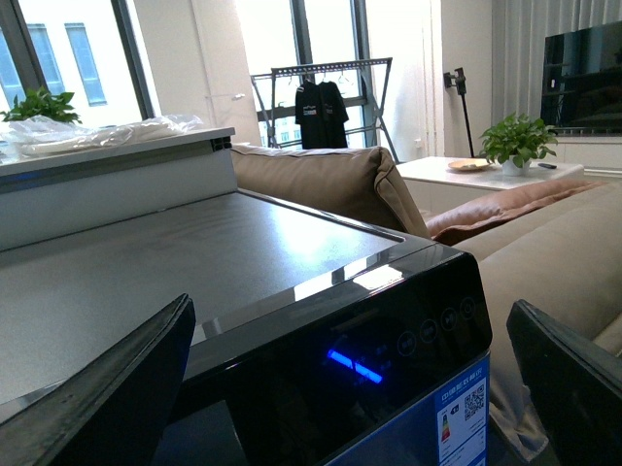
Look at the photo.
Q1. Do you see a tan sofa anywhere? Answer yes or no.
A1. Yes

